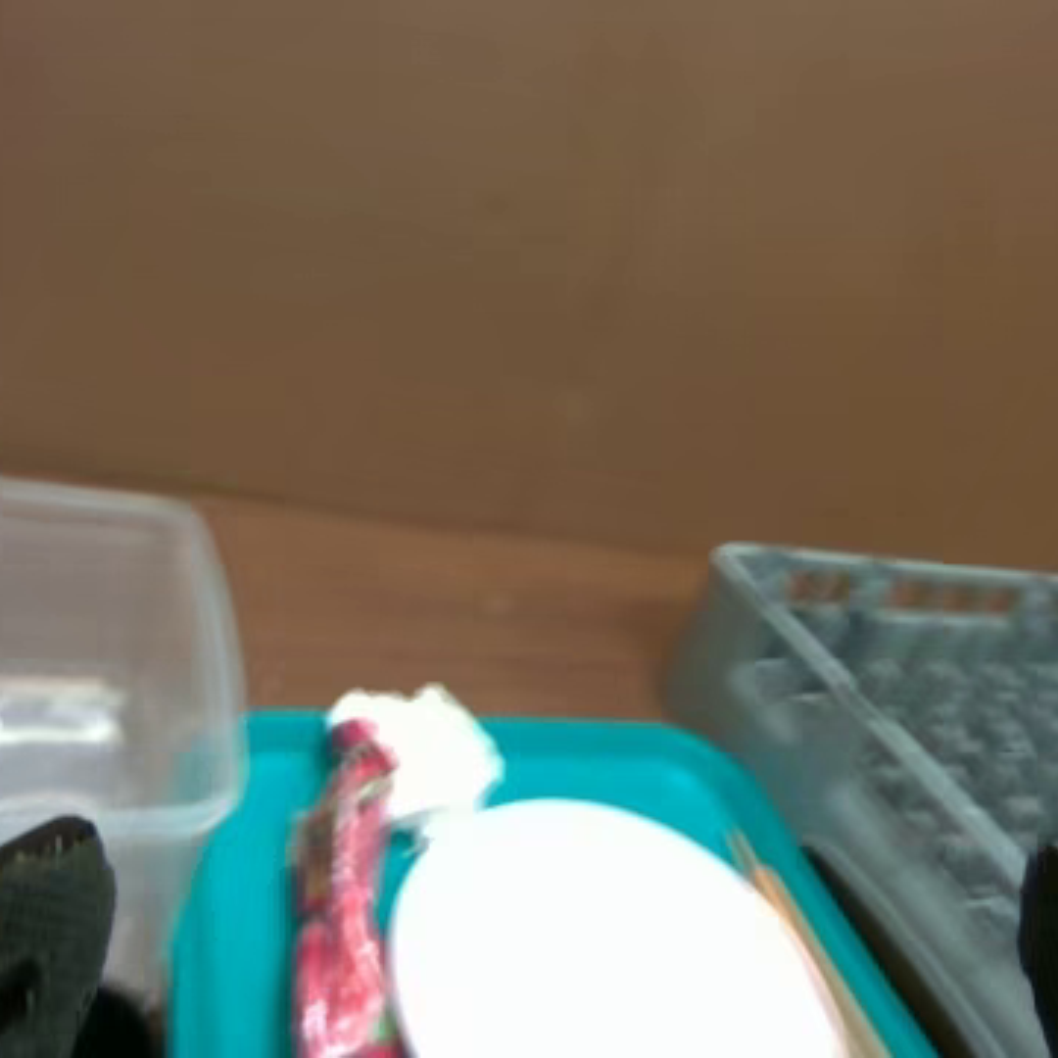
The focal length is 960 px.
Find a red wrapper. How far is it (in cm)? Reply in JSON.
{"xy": [342, 994], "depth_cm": 33.3}
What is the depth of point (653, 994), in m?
0.40
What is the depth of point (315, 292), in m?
0.60
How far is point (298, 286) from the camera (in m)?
0.59
